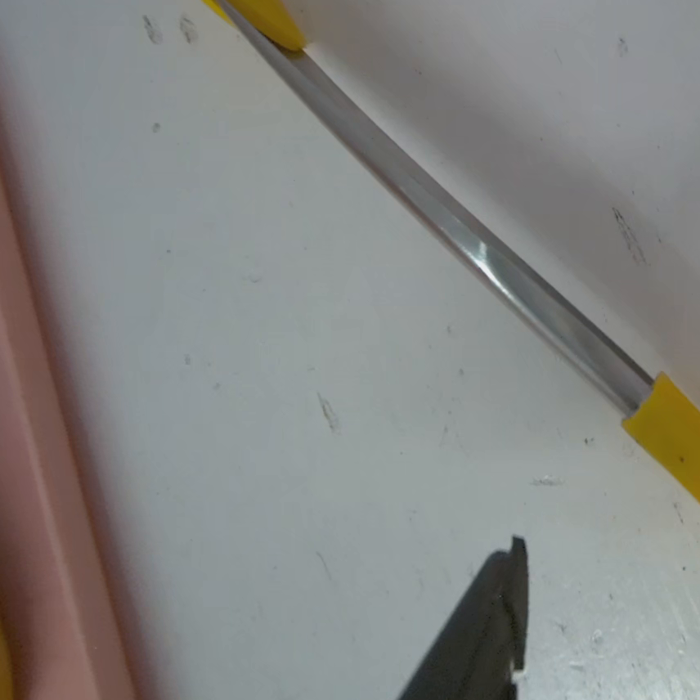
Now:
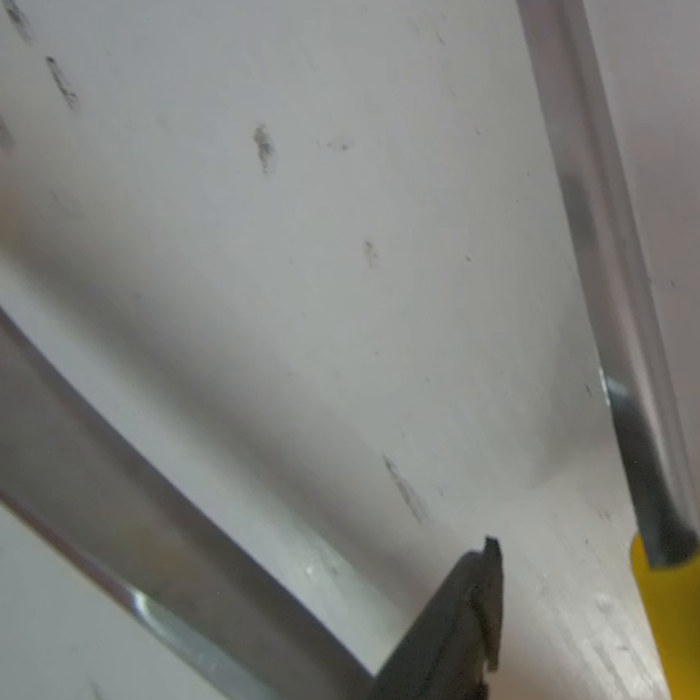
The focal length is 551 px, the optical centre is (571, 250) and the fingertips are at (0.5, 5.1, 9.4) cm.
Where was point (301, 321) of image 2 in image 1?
[557, 98]
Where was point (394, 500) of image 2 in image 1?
[621, 249]
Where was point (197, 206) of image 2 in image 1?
[479, 5]
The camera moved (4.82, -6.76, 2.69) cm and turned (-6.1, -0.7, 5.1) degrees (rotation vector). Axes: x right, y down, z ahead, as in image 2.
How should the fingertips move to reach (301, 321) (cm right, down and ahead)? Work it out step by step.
In image 1: (557, 98)
Lens distortion: small
With the camera's turn undone = (557, 98) rotated by (6.1, 0.7, -5.1) degrees = (547, 35)
Disparity in y = 35 - 321 = -286 px
Pixels from centre = 35 - 250 = -215 px
Depth = (focal length * move down - pixels from centre * move ahead) / disparity = (551 * (-6.76) - (-215) * 2.69) / (-286) = (-3724.76 - (-578.35)) / (-286) = -3146.41 / (-286) = 11.0 cm
Right of the camera = (x - centre x) * depth / focal length = (301 - 571) * 11.0 / 551 = -5.4 cm
Down from the camera = (y - centre y) * depth / focal length = (321 - 250) * 11.0 / 551 = 1.4 cm
Offset = (right, down, depth) - fingertips = (-5.4, 1.4, 11.0) - (0.5, 5.1, 9.4) = (-5.9, -3.7, 1.6) cm
Between the fingers? no
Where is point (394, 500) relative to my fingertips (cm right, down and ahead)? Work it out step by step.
In image 1: (621, 249)
Lens distortion: small
With the camera's turn undone = (621, 249) rotated by (6.1, 0.7, -5.1) degrees = (625, 185)
Disparity in y = 185 - 500 = -315 px
Pixels from centre = 185 - 250 = -65 px
Depth = (focal length * move down - pixels from centre * move ahead) / disparity = (551 * (-6.76) - (-65) * 2.69) / (-315) = (-3724.76 - (-174.85)) / (-315) = -3549.91 / (-315) = 11.3 cm
Right of the camera: about -3.6 cm
Down from the camera: about 4.7 cm
Offset = (right, down, depth) - fingertips = (-3.6, 4.7, 11.3) - (0.5, 5.1, 9.4) = (-4.1, -0.4, 1.9) cm
Between the fingers? no
